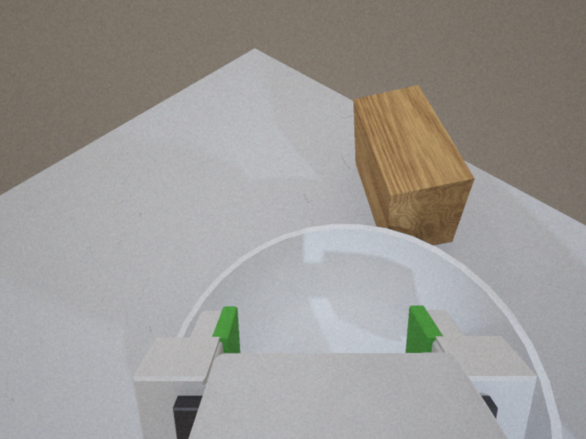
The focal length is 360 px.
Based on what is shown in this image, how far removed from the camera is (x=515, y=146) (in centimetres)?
102.5

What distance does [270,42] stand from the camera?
5.215 ft

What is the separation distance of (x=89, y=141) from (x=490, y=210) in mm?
1499

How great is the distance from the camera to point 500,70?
1.229 metres

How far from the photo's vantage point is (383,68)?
52.86 inches

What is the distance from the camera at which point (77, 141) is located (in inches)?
54.67

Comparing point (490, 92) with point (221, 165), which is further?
point (490, 92)

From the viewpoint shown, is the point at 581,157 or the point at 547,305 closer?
the point at 547,305

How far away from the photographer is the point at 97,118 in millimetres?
1461

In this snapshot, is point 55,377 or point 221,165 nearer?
point 55,377

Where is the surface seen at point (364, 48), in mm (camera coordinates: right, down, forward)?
(284, -683, 1440)

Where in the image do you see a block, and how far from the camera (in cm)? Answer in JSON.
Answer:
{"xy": [410, 166], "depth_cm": 17.1}

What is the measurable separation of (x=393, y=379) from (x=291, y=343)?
94mm

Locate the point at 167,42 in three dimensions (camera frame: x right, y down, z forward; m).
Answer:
(-0.616, -0.870, 1.758)

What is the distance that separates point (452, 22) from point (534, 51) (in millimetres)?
344

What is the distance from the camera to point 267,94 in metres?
0.315

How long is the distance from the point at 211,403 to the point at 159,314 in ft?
0.439

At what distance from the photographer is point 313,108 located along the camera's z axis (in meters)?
0.293
